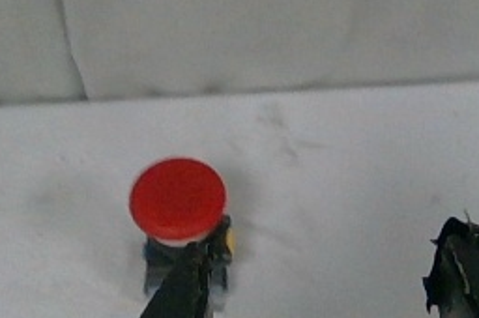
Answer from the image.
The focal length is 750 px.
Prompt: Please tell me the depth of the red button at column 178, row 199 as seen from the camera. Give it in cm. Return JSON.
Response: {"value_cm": 30.0}

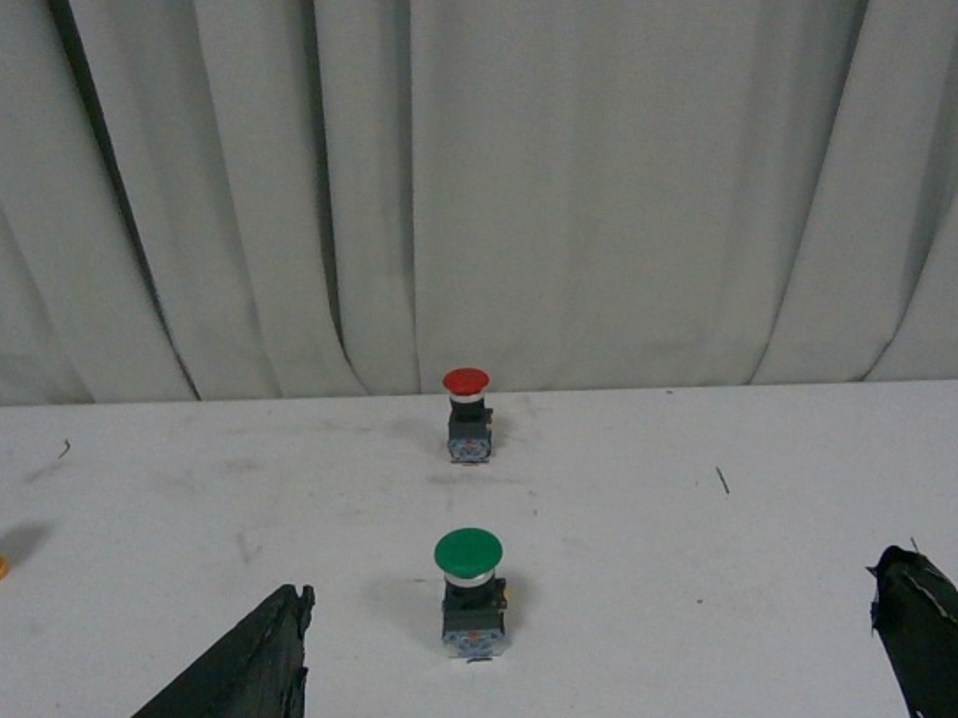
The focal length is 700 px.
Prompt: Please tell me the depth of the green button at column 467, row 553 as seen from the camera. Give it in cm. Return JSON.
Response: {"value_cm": 39.7}

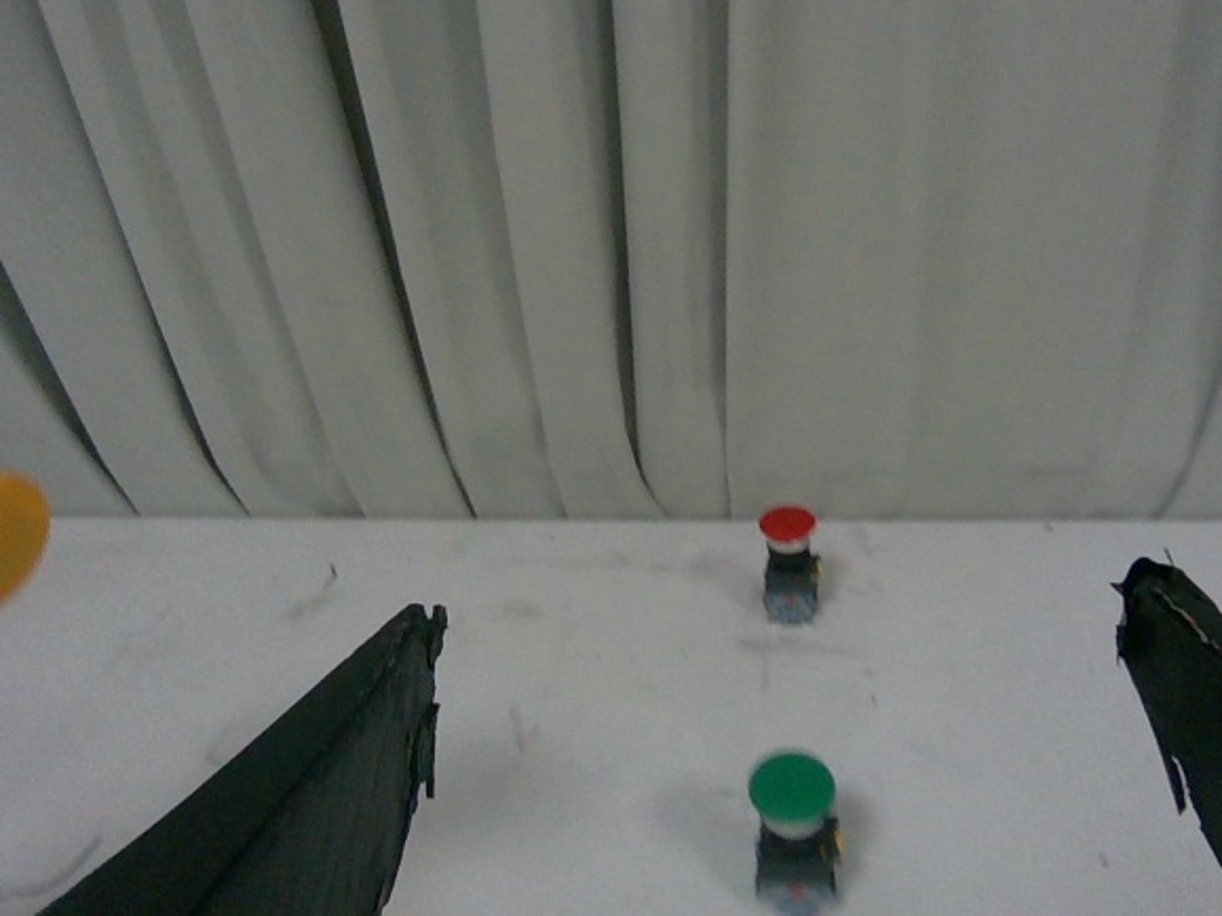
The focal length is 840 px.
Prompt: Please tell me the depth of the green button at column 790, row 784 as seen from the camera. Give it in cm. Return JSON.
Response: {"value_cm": 37.3}

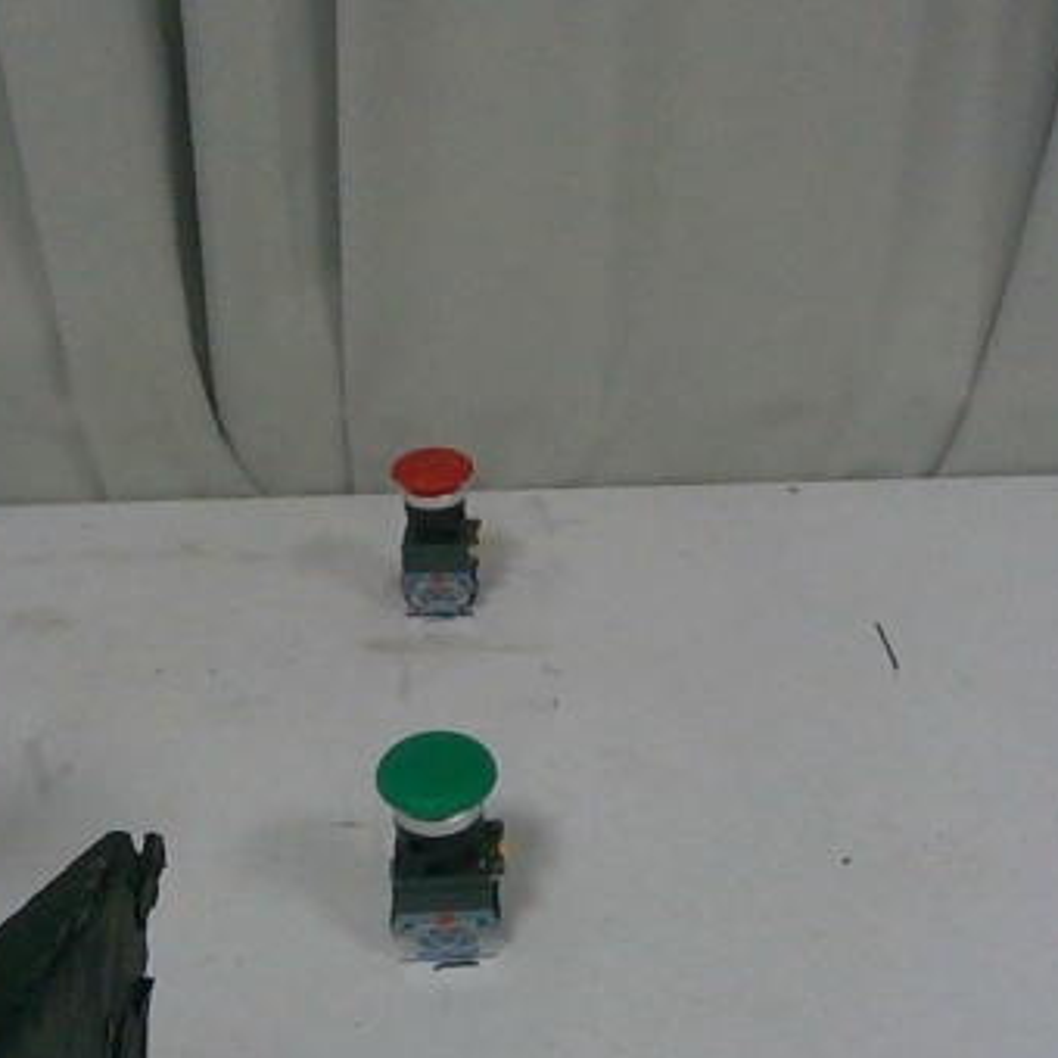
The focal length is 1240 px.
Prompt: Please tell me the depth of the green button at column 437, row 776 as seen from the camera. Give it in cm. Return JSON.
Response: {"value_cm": 39.7}

